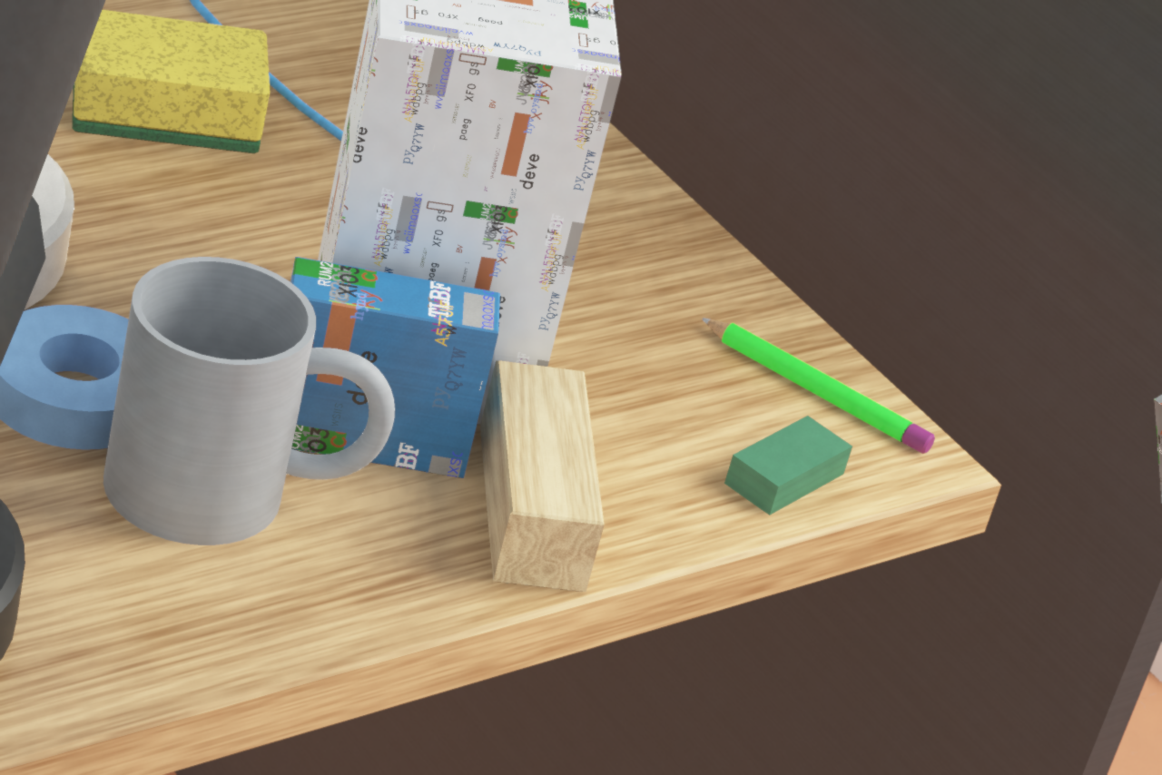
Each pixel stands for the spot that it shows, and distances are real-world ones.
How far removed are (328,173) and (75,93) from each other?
0.391ft

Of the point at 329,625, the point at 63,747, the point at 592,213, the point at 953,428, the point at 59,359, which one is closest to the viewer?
the point at 63,747

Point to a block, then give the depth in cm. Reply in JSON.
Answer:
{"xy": [540, 477], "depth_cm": 128.5}

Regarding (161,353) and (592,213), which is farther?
(592,213)

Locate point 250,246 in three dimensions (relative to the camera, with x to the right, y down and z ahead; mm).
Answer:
(-145, -62, 1438)

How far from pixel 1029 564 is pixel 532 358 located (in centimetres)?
35.9

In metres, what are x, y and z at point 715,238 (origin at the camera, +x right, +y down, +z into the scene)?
(0.063, -0.069, 1.525)

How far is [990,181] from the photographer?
1.57m

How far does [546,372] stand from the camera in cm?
134.4

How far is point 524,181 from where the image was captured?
129.6cm

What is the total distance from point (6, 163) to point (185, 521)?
0.803 ft

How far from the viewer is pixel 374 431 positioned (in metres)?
1.27

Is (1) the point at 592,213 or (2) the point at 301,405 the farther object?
(1) the point at 592,213

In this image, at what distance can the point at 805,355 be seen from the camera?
146.1 centimetres

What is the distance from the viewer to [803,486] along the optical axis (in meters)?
1.37

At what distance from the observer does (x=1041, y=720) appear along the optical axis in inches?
63.48

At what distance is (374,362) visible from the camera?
130.0cm

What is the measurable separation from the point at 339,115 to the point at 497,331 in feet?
0.93
